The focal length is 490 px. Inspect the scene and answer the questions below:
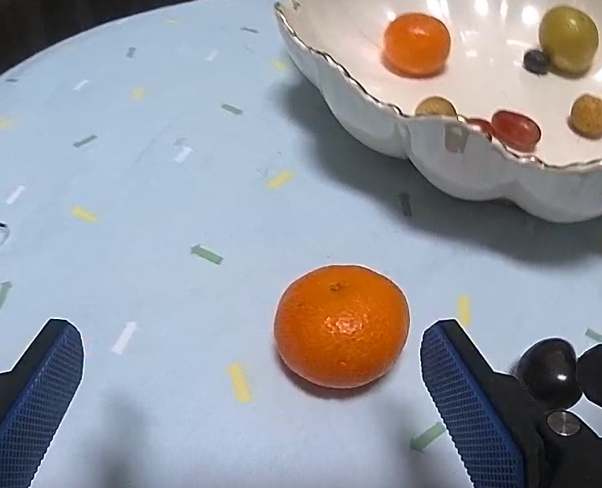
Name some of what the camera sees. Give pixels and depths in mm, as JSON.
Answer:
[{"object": "loose mandarin", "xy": [341, 326], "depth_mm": 152}, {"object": "dark cherry", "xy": [548, 368], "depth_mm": 154}, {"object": "cloth", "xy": [132, 163], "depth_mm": 248}, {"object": "white scalloped bowl", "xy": [571, 179], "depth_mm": 160}]

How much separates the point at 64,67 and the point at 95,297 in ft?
0.732

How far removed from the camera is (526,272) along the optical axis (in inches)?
8.13

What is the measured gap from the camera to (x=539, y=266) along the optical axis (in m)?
0.209

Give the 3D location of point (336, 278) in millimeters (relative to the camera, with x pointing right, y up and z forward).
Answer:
(12, -12, 165)

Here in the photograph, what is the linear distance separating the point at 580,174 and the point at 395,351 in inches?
3.66

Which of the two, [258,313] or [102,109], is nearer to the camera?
[258,313]

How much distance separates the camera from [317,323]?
6.05 inches

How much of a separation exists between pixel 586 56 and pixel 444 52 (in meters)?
0.115

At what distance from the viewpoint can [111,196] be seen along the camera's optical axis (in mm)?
231

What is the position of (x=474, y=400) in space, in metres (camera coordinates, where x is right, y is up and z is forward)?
(0.035, -0.032, 0.089)

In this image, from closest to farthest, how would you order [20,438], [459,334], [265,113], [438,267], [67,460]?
[20,438]
[459,334]
[67,460]
[438,267]
[265,113]

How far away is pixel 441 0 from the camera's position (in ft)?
1.093

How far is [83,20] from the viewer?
1.707 feet

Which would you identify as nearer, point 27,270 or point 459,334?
point 459,334

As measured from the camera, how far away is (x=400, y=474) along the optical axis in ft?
0.497

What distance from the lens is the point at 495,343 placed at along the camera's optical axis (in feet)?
0.603

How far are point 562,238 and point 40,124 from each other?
0.311m
